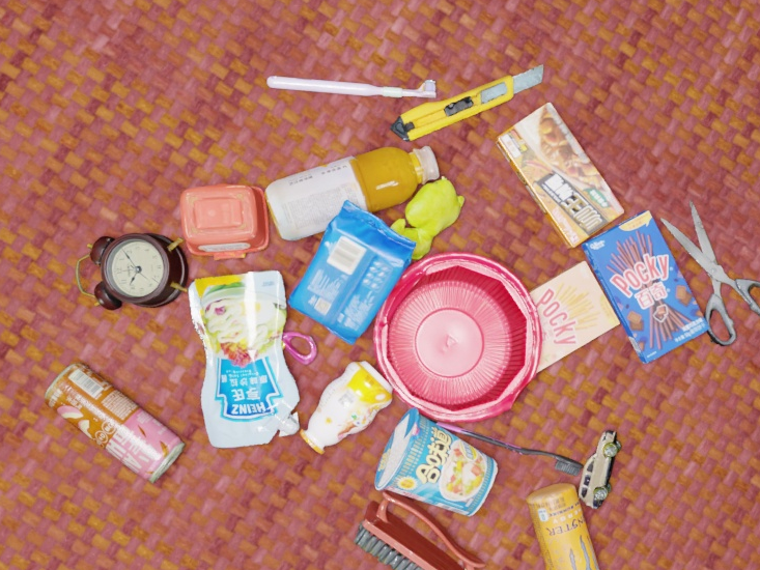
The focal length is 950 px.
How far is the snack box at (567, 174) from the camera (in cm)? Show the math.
Endpoints: (520, 120), (597, 232)
Actual size: about 15.6 cm
Size in the image = sqrt((597 - 520)^2 + (232 - 120)^2) = 136 px
Distance = focal length * actual size / size in the image = 950 * 15.6 / 136 = 109.0 cm
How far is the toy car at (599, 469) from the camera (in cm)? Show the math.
Endpoints: (610, 430), (591, 508)
Actual size: about 9.2 cm
Size in the image = sqrt((610 - 591)^2 + (508 - 430)^2) = 80 px
Distance = focal length * actual size / size in the image = 950 * 9.2 / 80 = 109.2 cm
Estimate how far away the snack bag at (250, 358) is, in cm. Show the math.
Endpoints: (234, 274), (256, 445)
Actual size: about 18.9 cm
Size in the image = sqrt((256 - 234)^2 + (445 - 274)^2) = 172 px
Distance = focal length * actual size / size in the image = 950 * 18.9 / 172 = 104.4 cm
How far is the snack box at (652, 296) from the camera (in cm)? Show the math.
Endpoints: (614, 227), (676, 348)
Actual size: about 15.7 cm
Size in the image = sqrt((676 - 614)^2 + (348 - 227)^2) = 136 px
Distance = focal length * actual size / size in the image = 950 * 15.7 / 136 = 109.7 cm
